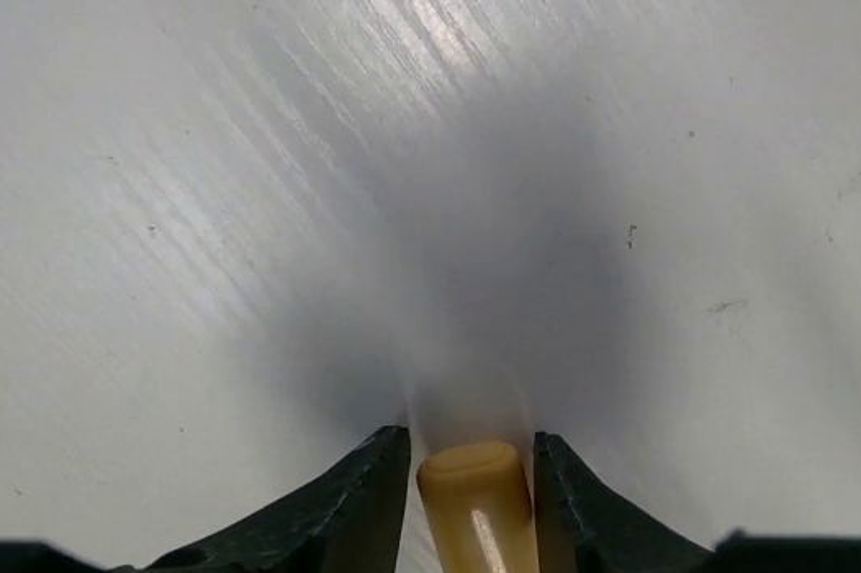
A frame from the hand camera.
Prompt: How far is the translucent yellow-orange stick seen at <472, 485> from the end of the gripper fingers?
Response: around 2.1 cm

